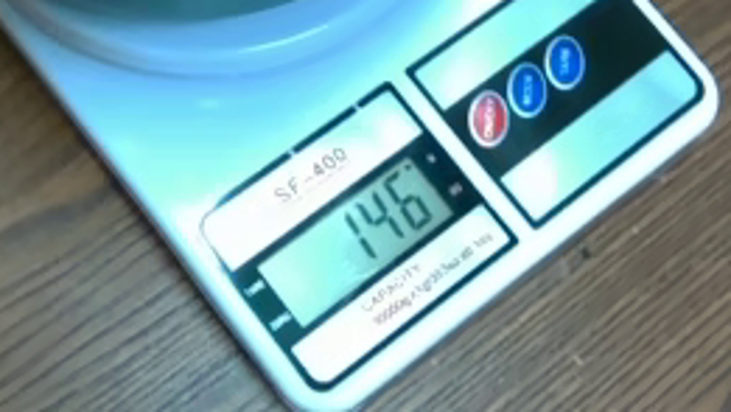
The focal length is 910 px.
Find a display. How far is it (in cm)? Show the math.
Position in the image: (390, 214)
Opposite edges: (279, 295), (431, 184)
Apparent size = sqrt((431 - 279)^2 + (295 - 184)^2) = 188 px
Real size ≈ 5.0 cm
Distance from the camera = focal length * real size / apparent size = 910 * 5.0 / 188 = 24.2 cm
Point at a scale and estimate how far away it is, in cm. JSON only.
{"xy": [427, 113], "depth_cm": 24.7}
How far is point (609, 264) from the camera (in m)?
0.25
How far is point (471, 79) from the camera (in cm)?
25.0
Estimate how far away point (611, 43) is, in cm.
25.6
